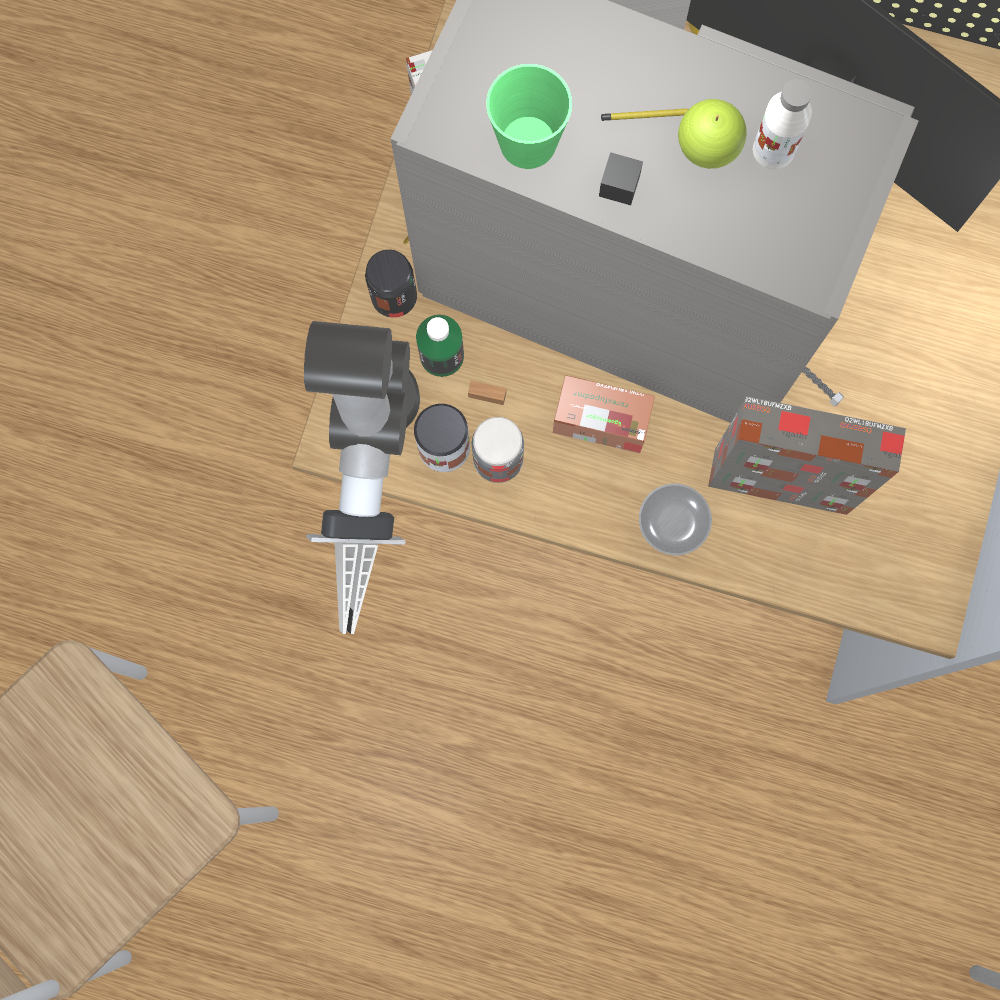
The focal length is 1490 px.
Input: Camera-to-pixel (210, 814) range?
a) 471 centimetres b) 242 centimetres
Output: b
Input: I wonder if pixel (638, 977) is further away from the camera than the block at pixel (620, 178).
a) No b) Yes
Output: b
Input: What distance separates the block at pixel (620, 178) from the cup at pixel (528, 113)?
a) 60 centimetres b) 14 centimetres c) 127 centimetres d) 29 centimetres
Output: b
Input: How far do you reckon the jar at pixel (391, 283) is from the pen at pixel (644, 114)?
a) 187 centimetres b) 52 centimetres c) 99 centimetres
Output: b
